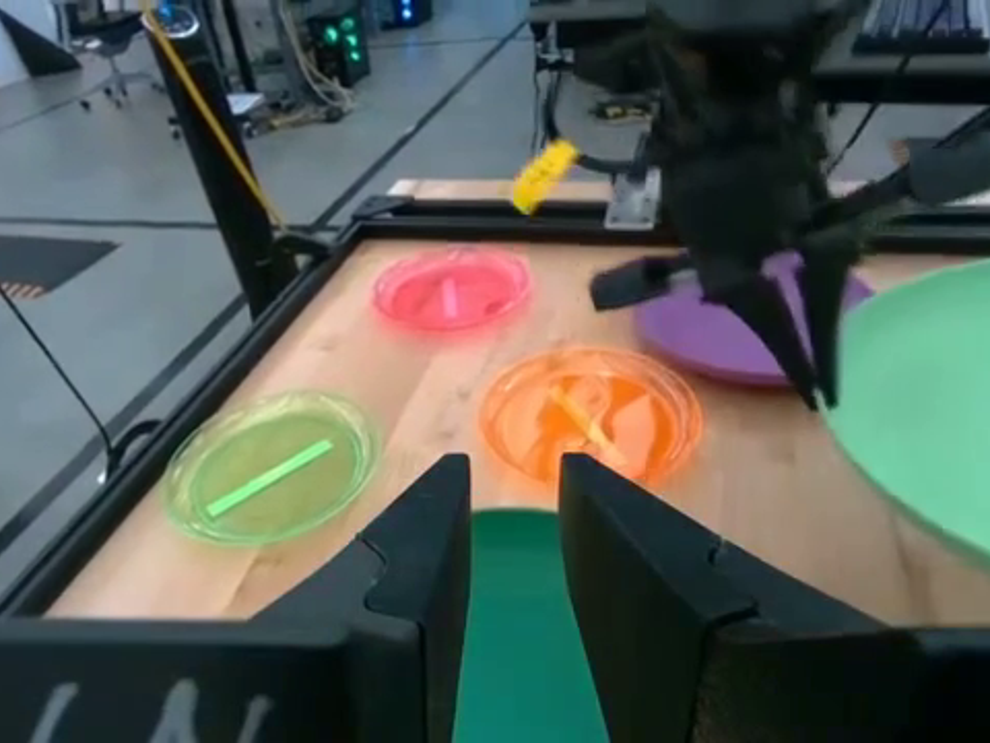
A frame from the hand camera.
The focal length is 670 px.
Q1. What sign is the green strip's horizontal offset from centre if leftward counts as positive, negative or positive?
A1. Positive

Q2. If something struck the large green plate at [968, 422] on its right as seen in the photo, would the large green plate at [968, 422] move toward the edge or the middle of the frame?
A2. The middle

Q3. Compared with the left side of the image, does the right side show more or less of the green strip?
A3. Less

